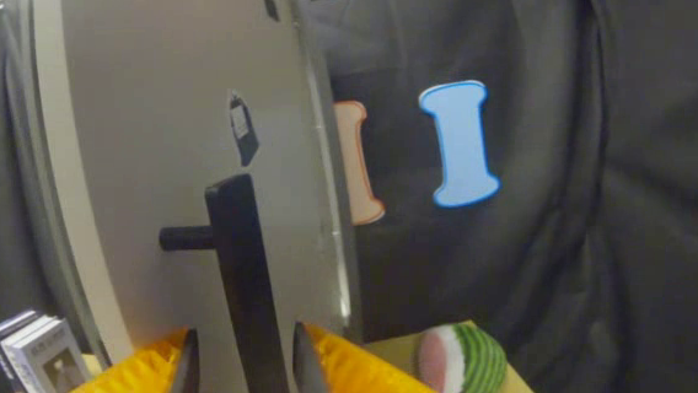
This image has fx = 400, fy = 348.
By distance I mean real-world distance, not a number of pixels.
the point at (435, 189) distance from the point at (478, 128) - 19.2 cm.
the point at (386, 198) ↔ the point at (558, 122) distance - 48.0 cm.
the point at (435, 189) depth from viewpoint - 93.8 cm.
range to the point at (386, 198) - 94.5 cm.
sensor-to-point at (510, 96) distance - 87.9 cm.
